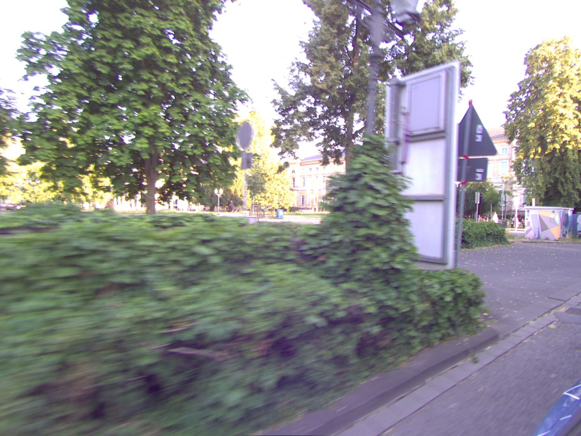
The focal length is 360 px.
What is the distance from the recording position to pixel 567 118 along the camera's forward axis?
37801 mm

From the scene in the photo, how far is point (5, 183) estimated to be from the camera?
6916 centimetres

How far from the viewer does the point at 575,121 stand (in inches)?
1466

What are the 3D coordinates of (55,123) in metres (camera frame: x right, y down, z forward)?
(-8.36, -3.23, 12.69)

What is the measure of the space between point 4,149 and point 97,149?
3.00 metres

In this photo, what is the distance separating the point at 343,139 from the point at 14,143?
13.6 metres

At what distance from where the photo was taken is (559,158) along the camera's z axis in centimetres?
4336

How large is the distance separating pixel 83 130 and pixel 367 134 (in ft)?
46.0

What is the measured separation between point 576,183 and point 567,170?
5.45 ft

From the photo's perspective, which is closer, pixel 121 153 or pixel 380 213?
pixel 380 213

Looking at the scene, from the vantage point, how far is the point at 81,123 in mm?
13795

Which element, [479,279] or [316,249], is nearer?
[316,249]

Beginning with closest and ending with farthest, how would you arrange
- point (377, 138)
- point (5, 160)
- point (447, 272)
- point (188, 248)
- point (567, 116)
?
1. point (188, 248)
2. point (377, 138)
3. point (447, 272)
4. point (5, 160)
5. point (567, 116)

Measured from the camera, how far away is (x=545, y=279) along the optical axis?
819cm

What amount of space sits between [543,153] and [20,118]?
47861mm

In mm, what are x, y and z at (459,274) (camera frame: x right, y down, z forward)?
(3906, 1247, 8388)

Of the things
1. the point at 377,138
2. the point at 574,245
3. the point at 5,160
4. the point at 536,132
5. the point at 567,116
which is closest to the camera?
the point at 377,138

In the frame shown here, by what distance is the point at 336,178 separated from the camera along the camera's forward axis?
12.6ft

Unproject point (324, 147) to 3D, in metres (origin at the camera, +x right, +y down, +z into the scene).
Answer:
(1.80, -3.57, 19.00)

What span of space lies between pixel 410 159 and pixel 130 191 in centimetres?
1637

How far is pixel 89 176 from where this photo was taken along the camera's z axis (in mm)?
15333

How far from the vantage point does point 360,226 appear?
11.6ft

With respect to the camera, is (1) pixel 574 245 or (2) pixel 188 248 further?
(1) pixel 574 245
